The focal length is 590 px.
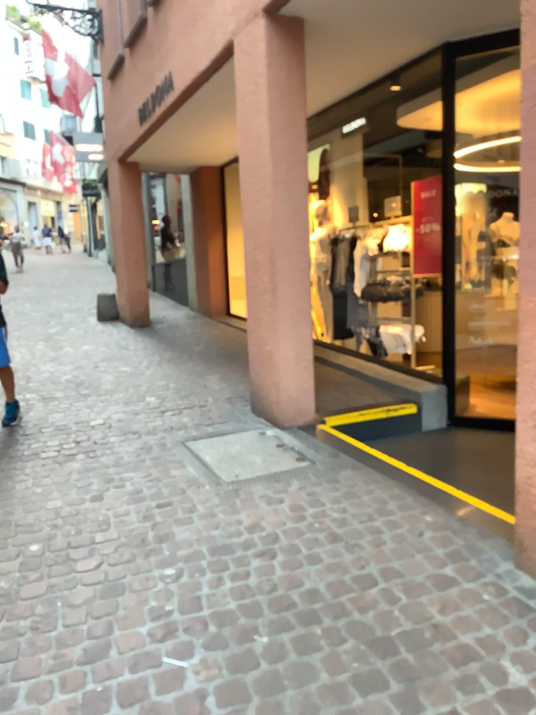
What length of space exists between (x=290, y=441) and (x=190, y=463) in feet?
2.27

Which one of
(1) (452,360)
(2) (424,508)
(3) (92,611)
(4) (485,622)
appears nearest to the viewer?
(4) (485,622)

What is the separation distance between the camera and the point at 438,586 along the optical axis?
2086 mm

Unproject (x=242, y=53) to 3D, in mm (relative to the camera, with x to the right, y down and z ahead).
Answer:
(-162, -2001, 3951)

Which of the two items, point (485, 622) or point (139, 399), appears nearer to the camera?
point (485, 622)

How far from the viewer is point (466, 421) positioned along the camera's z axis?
4566mm

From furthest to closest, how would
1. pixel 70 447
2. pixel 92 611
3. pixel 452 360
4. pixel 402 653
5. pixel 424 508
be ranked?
pixel 452 360 > pixel 70 447 > pixel 424 508 > pixel 92 611 > pixel 402 653

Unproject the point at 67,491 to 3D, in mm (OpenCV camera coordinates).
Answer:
(-1029, 730, 3014)

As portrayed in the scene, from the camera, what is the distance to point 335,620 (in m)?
1.94

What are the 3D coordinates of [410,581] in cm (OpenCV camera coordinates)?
(52, 84, 212)

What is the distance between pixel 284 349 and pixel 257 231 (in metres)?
0.79

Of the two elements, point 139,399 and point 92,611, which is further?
point 139,399

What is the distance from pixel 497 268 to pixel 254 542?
2.88 m

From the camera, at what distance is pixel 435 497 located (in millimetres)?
2799

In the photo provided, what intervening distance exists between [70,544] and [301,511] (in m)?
1.03

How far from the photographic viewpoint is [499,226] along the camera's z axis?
4.23 meters

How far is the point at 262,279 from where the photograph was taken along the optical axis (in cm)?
384

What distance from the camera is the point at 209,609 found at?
79.5 inches

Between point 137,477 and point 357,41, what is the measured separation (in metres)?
3.26

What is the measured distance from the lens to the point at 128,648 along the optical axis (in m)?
1.84

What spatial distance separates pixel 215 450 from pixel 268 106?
2188 millimetres

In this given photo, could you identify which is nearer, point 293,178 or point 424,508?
point 424,508

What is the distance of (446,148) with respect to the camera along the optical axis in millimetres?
4348
